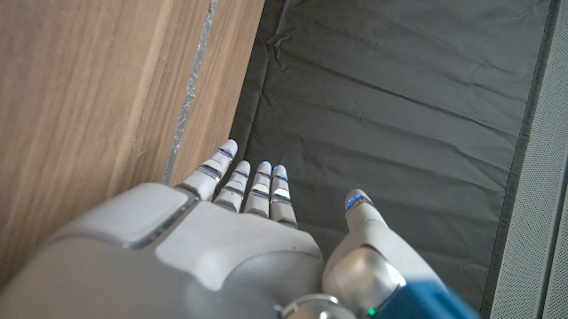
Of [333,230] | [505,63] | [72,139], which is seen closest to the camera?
[72,139]

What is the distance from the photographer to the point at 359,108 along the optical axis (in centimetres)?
54.1

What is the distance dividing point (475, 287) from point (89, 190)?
85.6cm

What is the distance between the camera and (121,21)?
134mm

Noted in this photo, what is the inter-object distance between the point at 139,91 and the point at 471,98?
0.78m

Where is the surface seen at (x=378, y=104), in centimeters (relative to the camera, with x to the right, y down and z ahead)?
(25.1, -15.9, 54.7)

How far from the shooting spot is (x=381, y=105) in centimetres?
54.7

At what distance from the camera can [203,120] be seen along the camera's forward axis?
1.047ft

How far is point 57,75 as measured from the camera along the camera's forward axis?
0.11 metres

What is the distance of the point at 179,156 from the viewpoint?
26.7 cm

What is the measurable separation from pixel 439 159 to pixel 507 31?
0.42 meters

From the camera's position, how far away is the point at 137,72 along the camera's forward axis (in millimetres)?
158

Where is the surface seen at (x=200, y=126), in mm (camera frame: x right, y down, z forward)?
(-135, -58, 308)

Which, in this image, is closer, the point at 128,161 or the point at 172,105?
the point at 128,161

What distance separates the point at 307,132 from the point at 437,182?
1.279ft

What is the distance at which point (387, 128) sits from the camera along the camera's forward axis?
1.796 ft

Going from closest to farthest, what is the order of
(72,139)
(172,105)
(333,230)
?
(72,139), (172,105), (333,230)

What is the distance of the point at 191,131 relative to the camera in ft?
0.93

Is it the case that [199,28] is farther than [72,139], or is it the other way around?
[199,28]

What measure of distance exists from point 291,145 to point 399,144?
0.30 meters

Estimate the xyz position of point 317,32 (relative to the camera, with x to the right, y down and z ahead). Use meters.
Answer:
(0.081, -0.334, 0.534)

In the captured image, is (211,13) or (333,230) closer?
(211,13)

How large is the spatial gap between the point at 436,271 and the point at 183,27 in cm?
74.8
